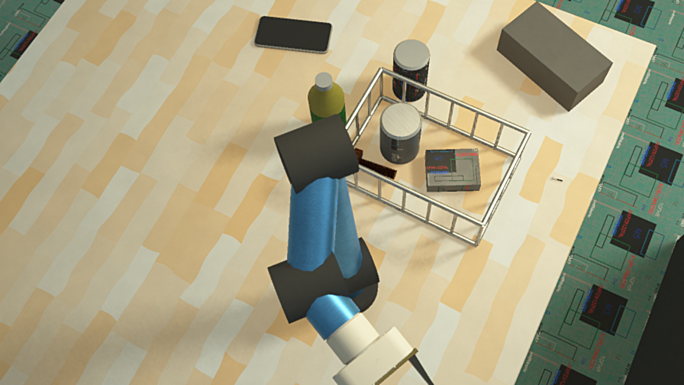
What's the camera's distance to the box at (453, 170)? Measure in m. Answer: That's 1.3 meters.
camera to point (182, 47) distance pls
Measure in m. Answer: 1.5 meters.
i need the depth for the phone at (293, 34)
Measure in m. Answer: Close to 1.5 meters.
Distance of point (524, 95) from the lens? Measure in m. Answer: Close to 1.4 meters.
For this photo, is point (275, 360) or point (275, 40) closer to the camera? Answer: Point (275, 360) is the nearer one.
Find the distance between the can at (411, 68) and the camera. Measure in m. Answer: Roughly 1.3 meters from the viewpoint.
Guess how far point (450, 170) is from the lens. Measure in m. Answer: Close to 1.3 meters.
